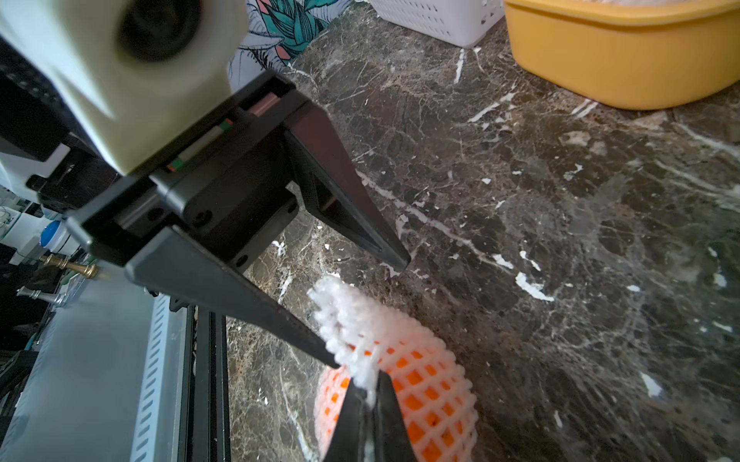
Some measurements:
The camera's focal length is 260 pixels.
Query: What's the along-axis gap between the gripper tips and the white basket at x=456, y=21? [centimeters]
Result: 23.0
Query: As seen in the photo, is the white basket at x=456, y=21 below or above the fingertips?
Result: above
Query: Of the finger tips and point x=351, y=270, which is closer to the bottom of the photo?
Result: the finger tips
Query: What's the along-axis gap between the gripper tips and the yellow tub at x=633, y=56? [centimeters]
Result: 9.7
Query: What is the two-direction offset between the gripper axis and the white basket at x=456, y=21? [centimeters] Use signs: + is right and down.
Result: (+7.9, -14.7)
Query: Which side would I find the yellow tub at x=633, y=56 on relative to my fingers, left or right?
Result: right
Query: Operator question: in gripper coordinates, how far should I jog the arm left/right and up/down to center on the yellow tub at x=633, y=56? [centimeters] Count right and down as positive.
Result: (+13.6, -10.6)
